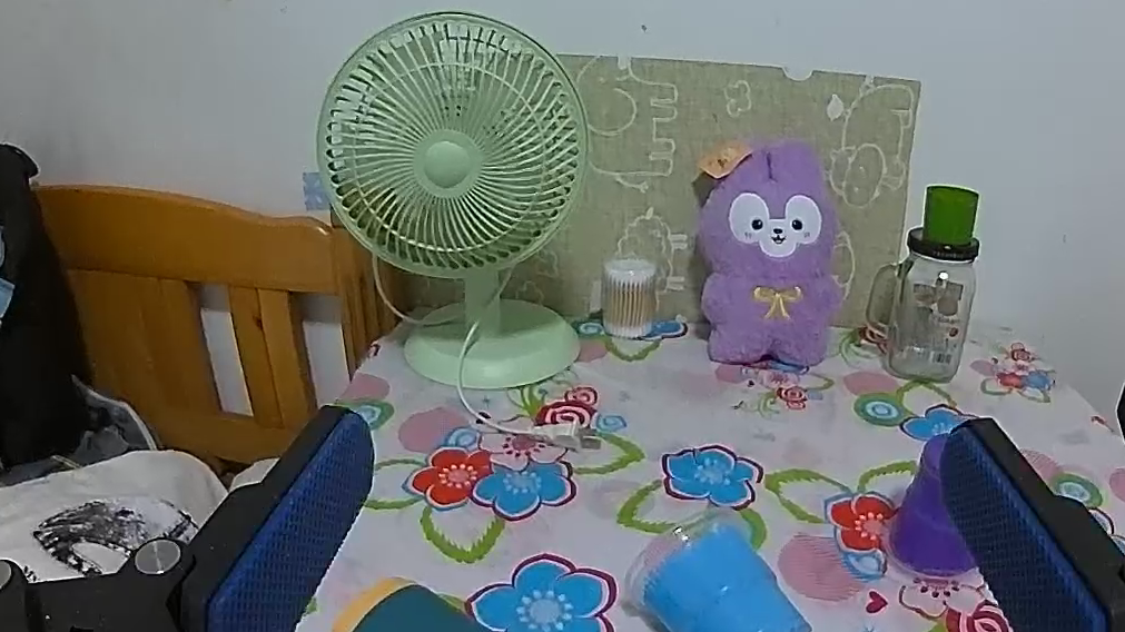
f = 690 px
A guess about which side of the blue cup located at (698, 581) the purple cup located at (926, 541) is on turned out incorrect. Which side was guessed, right or left?
Answer:
left
Does the purple cup located at (926, 541) fall short of being as far from the camera as the fuzzy purple plush rabbit located at (771, 295)?
Answer:
yes
When the purple cup located at (926, 541) and the blue cup located at (698, 581) are slid together sideways, which edge of the purple cup located at (926, 541) makes contact, right or left?
Answer:
left
A robot ignoring depth compares the image sizes of the blue cup located at (698, 581) and the fuzzy purple plush rabbit located at (771, 295). Would it underestimate or overestimate the true size of the fuzzy purple plush rabbit located at (771, 295) relative to the blue cup located at (698, 581)?
Answer:
underestimate
